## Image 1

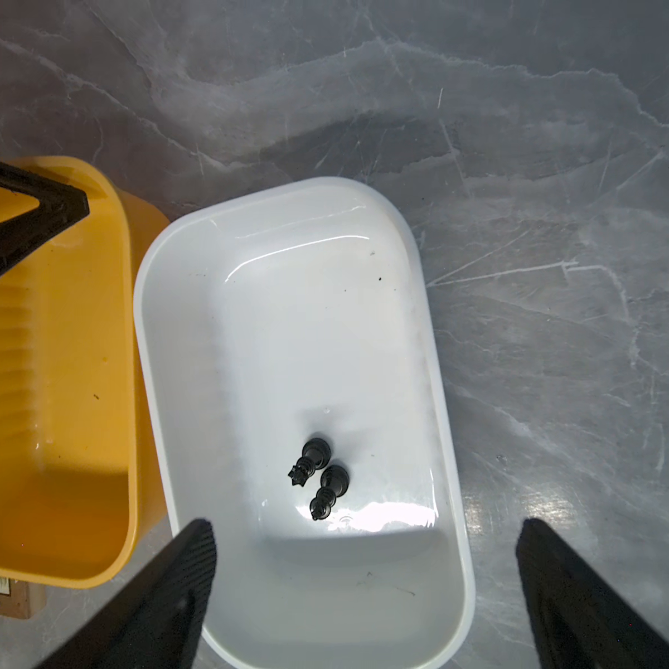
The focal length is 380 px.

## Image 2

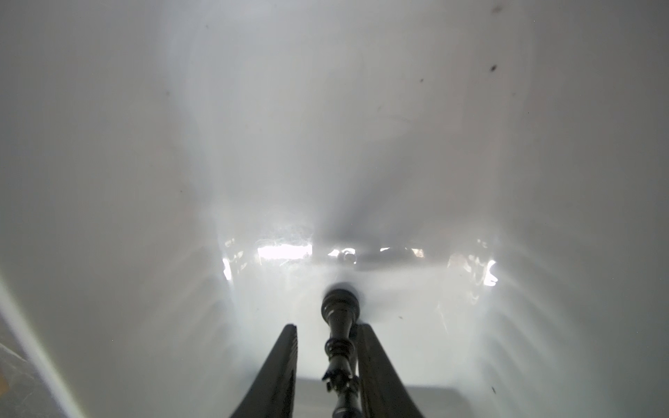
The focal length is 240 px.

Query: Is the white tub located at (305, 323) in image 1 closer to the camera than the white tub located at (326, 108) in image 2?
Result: No.
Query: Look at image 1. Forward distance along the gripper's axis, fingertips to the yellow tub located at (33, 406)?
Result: Approximately 18.4 cm.
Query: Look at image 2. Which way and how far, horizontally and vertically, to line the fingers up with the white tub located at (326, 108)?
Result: 0.2 cm right, then 7.6 cm up.
